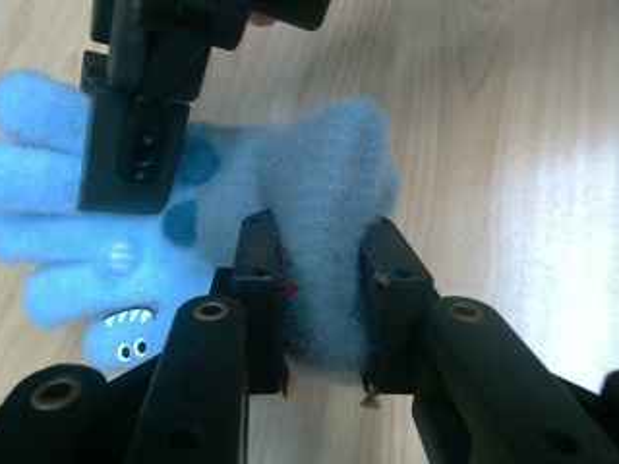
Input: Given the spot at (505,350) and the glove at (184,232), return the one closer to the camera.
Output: the spot at (505,350)
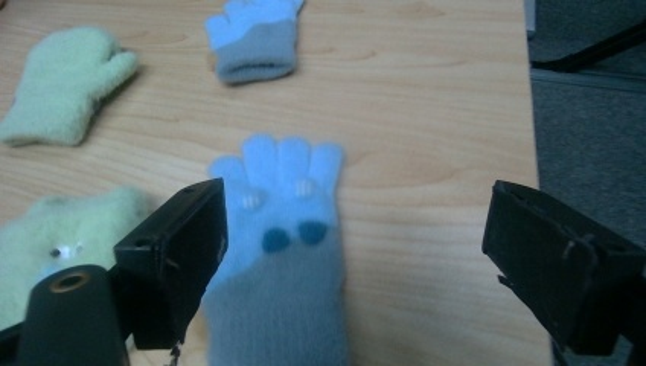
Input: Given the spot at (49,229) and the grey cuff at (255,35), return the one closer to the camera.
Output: the spot at (49,229)
